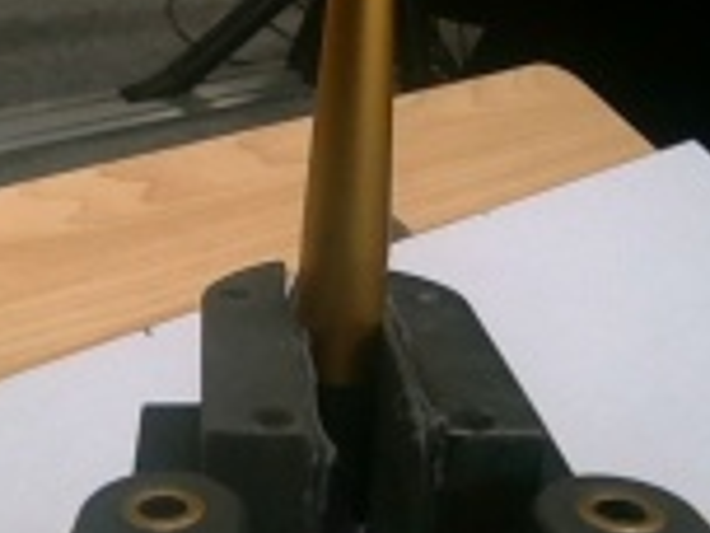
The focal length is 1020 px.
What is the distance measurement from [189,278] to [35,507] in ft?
0.481

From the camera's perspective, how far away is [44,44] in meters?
1.664

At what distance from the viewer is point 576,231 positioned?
0.525 metres

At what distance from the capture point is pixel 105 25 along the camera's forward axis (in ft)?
5.776

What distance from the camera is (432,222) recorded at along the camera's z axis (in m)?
0.524

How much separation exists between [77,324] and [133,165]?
103 mm

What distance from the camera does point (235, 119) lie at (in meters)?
1.692

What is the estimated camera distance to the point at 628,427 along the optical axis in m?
0.439

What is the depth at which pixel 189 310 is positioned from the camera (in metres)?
0.418

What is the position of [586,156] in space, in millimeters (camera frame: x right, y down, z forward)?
(131, -62, 619)

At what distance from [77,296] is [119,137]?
3.933 ft

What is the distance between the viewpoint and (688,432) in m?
0.451

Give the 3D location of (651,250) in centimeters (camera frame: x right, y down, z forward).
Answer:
(14.8, -0.7, 53.9)

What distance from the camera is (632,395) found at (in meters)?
0.455

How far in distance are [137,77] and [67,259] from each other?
134.5 cm

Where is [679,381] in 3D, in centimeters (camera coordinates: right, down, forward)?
(14.4, 5.2, 47.5)
